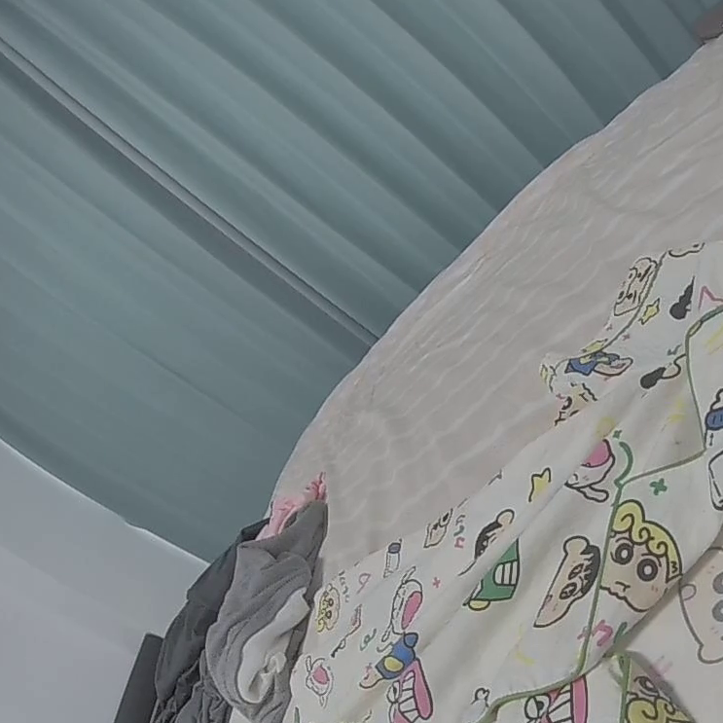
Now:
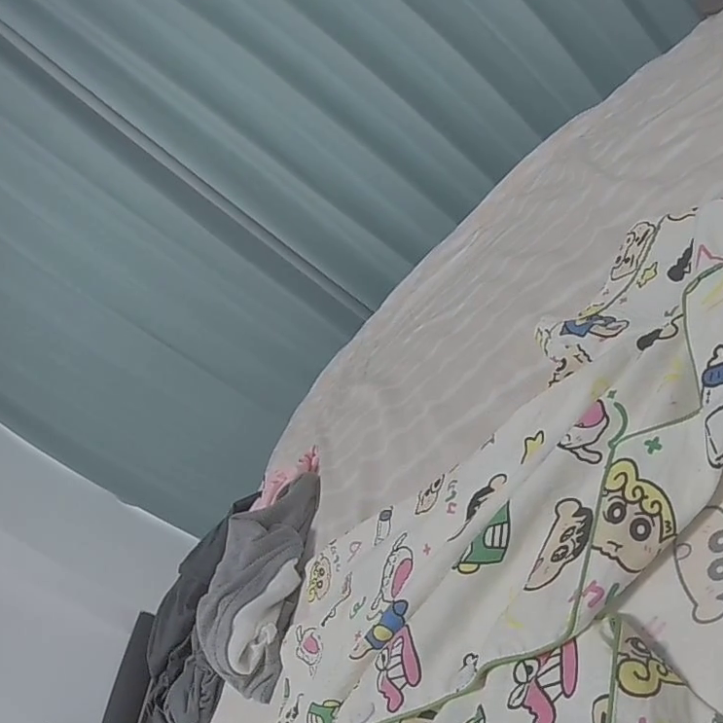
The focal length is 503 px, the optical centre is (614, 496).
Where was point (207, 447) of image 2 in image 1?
[214, 470]
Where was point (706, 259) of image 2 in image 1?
[709, 301]
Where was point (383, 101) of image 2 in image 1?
[387, 129]
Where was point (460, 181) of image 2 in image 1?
[464, 210]
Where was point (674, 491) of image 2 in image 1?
[680, 533]
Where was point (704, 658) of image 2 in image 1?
[710, 697]
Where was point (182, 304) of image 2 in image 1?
[189, 328]
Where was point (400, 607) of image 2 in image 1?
[410, 640]
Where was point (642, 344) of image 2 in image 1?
[646, 383]
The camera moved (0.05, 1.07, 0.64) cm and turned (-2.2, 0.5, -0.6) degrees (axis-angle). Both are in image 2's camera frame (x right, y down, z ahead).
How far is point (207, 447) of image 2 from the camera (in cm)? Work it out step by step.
Match in image 1: (214, 470)
Lens distortion: too large to triangulate
Depth ≈ 171.6 cm
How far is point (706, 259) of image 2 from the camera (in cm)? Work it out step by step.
Match in image 1: (709, 301)
Lens distortion: too large to triangulate
Depth ≈ 23.0 cm
